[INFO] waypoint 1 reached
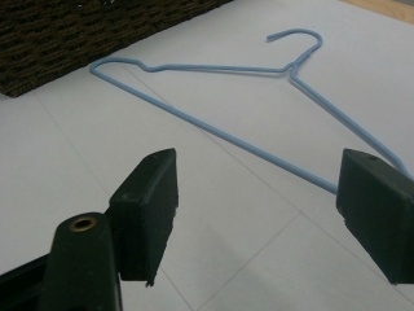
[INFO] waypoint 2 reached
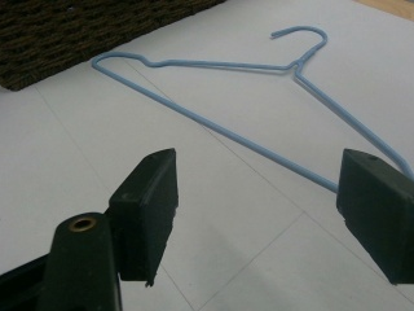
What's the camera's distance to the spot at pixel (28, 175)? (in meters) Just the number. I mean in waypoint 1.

0.24

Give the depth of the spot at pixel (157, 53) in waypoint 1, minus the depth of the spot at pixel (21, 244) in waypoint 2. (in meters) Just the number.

0.14

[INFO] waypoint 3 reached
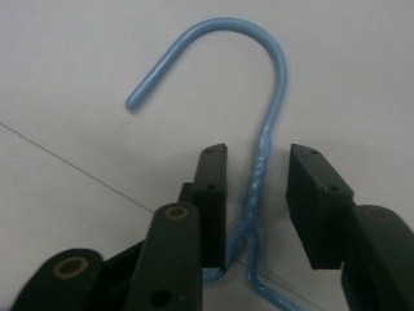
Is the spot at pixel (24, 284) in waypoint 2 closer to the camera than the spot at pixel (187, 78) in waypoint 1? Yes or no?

yes

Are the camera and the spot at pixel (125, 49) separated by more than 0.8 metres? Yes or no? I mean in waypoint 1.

no

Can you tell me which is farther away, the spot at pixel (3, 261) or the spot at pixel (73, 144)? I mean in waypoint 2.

spot at pixel (73, 144)

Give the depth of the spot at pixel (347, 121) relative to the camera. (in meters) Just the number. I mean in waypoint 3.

0.11

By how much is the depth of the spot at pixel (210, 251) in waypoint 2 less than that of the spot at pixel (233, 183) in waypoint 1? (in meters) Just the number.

0.03

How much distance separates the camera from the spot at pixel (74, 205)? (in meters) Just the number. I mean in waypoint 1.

0.22

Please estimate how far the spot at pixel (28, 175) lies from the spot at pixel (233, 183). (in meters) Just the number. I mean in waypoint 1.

0.17

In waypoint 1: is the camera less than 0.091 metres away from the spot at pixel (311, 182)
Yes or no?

no

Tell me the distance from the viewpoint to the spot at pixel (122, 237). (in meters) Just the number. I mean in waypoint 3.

0.11

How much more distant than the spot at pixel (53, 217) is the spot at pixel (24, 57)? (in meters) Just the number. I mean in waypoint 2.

0.09

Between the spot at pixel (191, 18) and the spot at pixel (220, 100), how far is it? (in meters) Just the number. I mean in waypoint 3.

0.04

